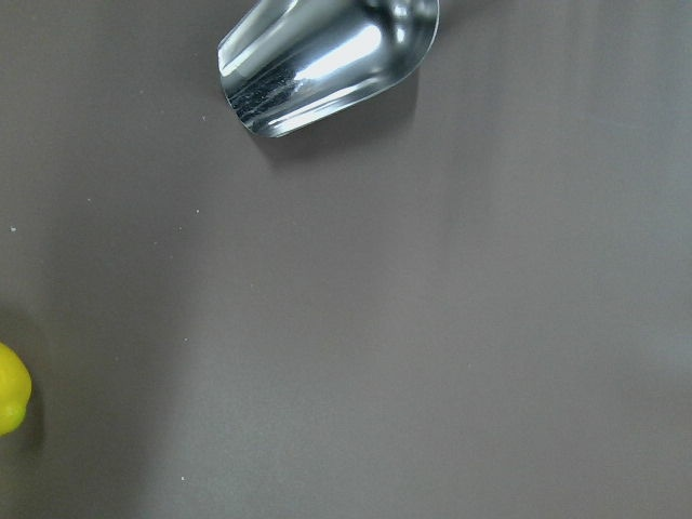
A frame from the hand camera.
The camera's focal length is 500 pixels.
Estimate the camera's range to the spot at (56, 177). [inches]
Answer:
The camera is 12.9 inches from the spot at (56, 177).
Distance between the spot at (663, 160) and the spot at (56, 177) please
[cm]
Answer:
Around 43.1 centimetres, point to point.
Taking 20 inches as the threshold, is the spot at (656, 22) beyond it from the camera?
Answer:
no
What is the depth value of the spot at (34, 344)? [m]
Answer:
Depth: 0.327 metres.
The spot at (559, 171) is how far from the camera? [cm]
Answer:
Looks like 36.5 centimetres.
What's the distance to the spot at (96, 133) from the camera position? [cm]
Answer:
33.1 centimetres.
